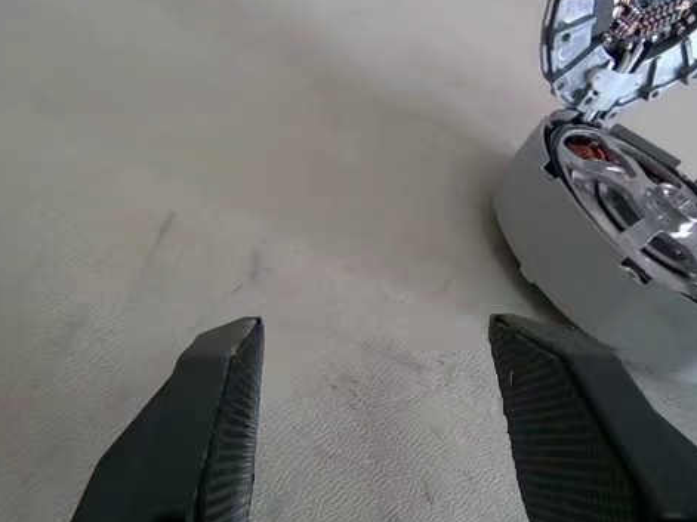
Input: Which sits closer to the camera, the point at column 204, row 195 or the point at column 611, row 473, in this frame? Reply in plain English.
Output: I'd say the point at column 611, row 473.
Input: Find the depth of the point at column 644, row 400. Use meters. Reply in plain English.
Output: I'd say 0.072 m.
Input: Work out how far the point at column 213, row 92 is from the camera's viewpoint. Use meters. Reply in plain English.
Output: Estimated at 0.173 m.
Input: Of the point at column 571, row 278 and the point at column 243, row 74, which one is farther from the camera? Reply in plain English.
Output: The point at column 243, row 74 is further away.
Input: From the camera, how far is the point at column 394, row 203? Use meters. Reply in plain English.
Output: 0.178 m.
